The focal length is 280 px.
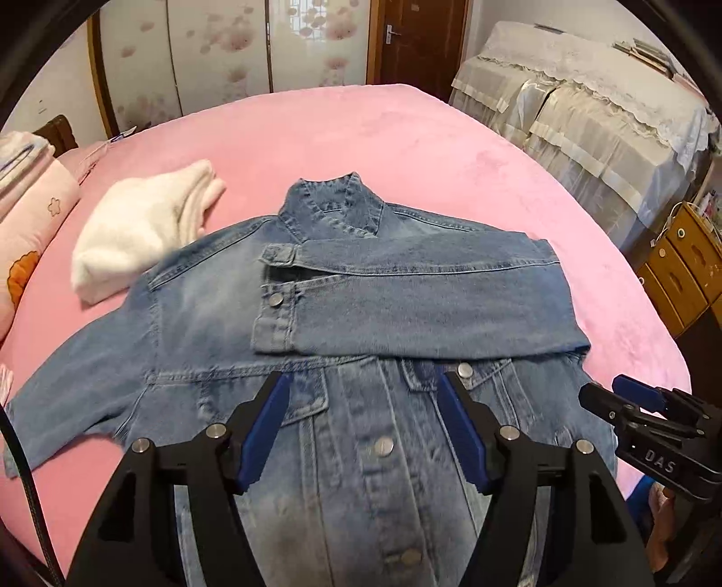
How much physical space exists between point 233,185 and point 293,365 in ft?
1.384

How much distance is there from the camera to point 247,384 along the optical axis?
0.835 feet

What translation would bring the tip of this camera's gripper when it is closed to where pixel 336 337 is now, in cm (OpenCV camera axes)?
(-2.3, -0.2, 15.9)

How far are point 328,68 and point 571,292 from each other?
215.0 cm

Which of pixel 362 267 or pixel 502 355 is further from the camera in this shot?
pixel 362 267

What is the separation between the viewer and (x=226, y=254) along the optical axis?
35.6 centimetres

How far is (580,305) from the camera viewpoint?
0.322 m

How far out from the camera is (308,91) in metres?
1.041

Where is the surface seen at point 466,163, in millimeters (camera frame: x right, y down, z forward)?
(248, -330, 552)

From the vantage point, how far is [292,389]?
256 mm

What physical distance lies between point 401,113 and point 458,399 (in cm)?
99.8

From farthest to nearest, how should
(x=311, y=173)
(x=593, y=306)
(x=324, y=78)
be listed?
1. (x=324, y=78)
2. (x=311, y=173)
3. (x=593, y=306)

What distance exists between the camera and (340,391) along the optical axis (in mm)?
257

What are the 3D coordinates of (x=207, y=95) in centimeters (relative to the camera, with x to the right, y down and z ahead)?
(-113.6, -157.6, 139.3)

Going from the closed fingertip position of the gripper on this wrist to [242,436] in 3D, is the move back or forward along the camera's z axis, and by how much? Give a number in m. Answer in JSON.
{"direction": "back", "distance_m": 0.066}

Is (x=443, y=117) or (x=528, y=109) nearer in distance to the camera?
(x=443, y=117)

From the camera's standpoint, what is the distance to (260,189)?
1.552 ft

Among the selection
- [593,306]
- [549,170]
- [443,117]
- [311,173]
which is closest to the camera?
[593,306]

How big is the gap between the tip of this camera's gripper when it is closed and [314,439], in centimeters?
13.9

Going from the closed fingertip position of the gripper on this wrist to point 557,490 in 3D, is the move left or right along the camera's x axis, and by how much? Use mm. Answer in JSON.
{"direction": "right", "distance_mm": 56}

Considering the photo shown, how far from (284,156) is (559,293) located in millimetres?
605

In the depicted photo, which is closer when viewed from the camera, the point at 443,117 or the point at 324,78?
the point at 443,117

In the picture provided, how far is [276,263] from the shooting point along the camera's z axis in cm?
32.5

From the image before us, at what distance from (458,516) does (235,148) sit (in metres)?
0.865

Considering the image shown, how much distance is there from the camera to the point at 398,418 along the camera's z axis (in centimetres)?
24.3

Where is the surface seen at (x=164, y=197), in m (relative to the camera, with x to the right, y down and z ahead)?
(-0.331, -0.184, 0.362)

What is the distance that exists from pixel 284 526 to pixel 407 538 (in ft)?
0.355
